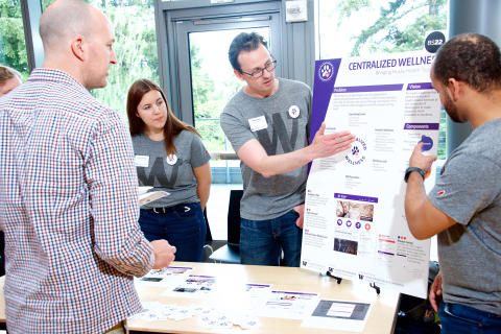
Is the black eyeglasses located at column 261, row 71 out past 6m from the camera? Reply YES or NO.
NO.
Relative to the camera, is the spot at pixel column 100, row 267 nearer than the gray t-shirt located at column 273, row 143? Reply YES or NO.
YES.
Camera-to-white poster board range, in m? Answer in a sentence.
I'd estimate 2.15m.
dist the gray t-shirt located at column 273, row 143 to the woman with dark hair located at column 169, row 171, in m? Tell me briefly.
Straight line: 0.61m.
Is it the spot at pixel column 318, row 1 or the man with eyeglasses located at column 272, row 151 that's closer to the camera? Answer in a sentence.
The man with eyeglasses located at column 272, row 151 is closer to the camera.
